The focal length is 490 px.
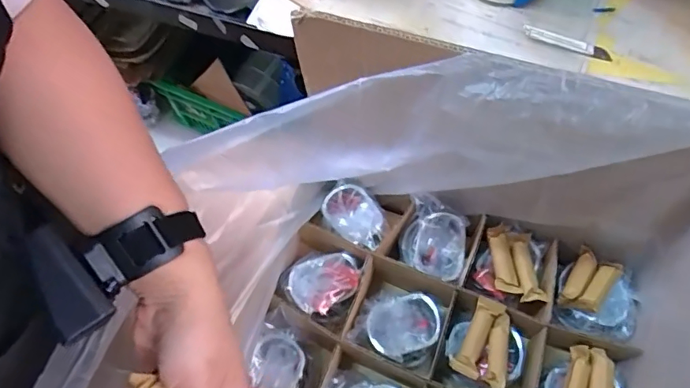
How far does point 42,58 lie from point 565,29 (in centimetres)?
50.2

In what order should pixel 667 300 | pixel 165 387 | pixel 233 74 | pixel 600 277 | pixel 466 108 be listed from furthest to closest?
pixel 233 74
pixel 600 277
pixel 667 300
pixel 466 108
pixel 165 387

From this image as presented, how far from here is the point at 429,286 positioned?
51.9 cm

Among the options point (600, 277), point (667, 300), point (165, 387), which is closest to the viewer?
point (165, 387)

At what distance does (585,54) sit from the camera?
0.527 metres

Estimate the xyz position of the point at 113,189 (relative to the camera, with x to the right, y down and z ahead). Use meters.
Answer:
(-0.141, -0.003, 0.322)

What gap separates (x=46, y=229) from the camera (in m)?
0.320

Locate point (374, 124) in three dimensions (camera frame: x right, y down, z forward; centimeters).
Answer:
(2.6, -5.9, 40.9)

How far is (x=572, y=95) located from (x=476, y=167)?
110 millimetres

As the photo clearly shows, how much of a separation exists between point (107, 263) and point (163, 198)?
0.051 m

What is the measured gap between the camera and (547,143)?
356mm

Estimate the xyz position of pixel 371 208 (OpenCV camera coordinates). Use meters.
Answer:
(0.033, 0.017, 0.576)

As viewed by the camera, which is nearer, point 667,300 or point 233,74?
point 667,300

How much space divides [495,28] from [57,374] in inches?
20.98

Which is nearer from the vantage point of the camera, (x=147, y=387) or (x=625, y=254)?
(x=147, y=387)

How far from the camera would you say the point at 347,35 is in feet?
1.318

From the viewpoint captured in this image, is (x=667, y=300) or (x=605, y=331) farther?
(x=605, y=331)

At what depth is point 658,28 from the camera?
54.5 centimetres

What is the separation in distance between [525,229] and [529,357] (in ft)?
0.438

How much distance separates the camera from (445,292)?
511 mm

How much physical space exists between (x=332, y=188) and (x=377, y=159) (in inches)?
6.23

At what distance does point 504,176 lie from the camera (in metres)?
0.424

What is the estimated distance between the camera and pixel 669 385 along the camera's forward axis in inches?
16.49
